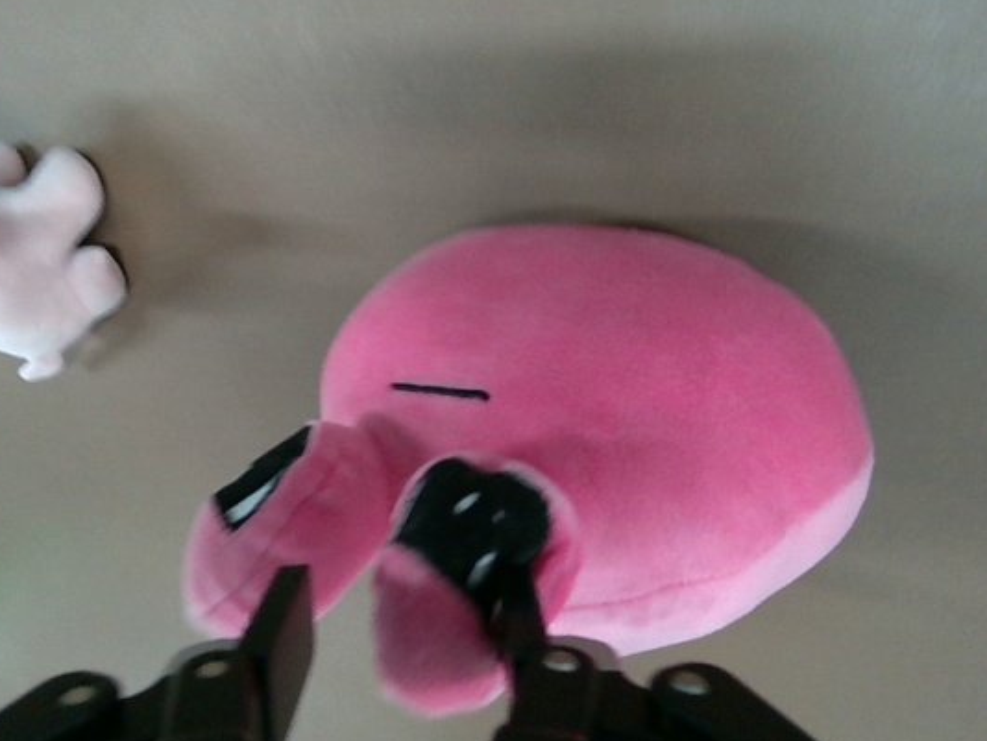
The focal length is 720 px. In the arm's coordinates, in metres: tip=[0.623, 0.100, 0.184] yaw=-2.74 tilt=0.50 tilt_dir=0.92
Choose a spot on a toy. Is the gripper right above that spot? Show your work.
Toy: pixel (603, 407)
Spot straight below the gripper: (402, 601)
Offset right in the image ≈ 0.027 m
Offset up in the image ≈ 0.021 m
Image right, in the arm's axes = (cos(yaw), sin(yaw)) = (cos(-2.74), sin(-2.74)) = (-0.920, -0.391)
Image up, in the arm's axes = (-sin(yaw), cos(yaw)) = (0.391, -0.920)
Move = offset right × image right + offset up × image up = 0.027 × (-0.920, -0.391) + 0.021 × (0.391, -0.920) = (-0.017, -0.030) m
Target = tip + move = (0.623, 0.100) + (-0.017, -0.030) = (0.606, 0.070) m
Length of the move = √((-0.017)² + (-0.030)²) = 0.034 m
Lined up (within 0.02 m)? 0.034 ≥ 0.02, so no
